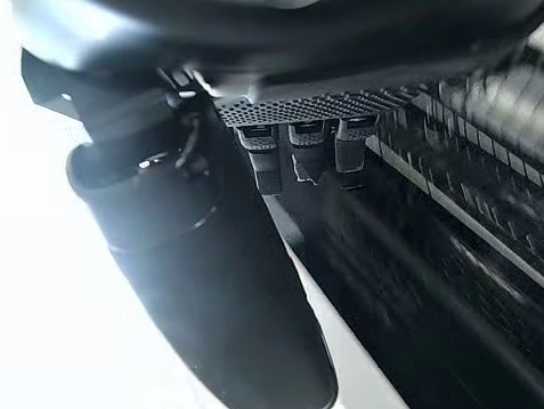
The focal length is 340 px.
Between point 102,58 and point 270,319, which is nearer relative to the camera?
point 102,58

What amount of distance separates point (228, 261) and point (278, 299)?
0.016 meters

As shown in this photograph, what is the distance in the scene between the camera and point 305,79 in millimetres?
54

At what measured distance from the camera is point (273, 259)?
7.1cm

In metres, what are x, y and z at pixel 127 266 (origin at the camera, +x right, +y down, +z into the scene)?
(-0.026, 0.011, 0.060)

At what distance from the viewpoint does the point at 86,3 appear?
0.041m

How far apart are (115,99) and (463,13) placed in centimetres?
5.1

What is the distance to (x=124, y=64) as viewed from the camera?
5.0 cm

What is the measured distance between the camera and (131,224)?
0.057 m

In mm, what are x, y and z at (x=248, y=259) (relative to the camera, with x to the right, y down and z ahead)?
(-5, 11, 65)

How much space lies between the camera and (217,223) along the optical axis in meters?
0.061

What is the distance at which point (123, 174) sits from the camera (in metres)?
0.056

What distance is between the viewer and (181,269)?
2.38 inches

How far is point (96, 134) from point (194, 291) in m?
0.031

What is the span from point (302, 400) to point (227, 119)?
0.074 meters

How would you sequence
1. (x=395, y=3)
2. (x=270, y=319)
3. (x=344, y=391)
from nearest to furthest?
1. (x=395, y=3)
2. (x=270, y=319)
3. (x=344, y=391)

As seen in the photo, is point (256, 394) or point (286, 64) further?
point (256, 394)

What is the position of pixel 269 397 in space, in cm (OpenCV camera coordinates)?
(-0.1, 4.3, 7.6)

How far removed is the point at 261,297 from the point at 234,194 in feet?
0.070

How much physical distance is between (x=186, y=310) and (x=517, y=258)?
0.375 metres

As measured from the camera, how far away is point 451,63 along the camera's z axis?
0.173 feet

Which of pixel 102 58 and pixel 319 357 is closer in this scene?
pixel 102 58

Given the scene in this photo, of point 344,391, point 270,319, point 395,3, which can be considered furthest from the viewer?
point 344,391
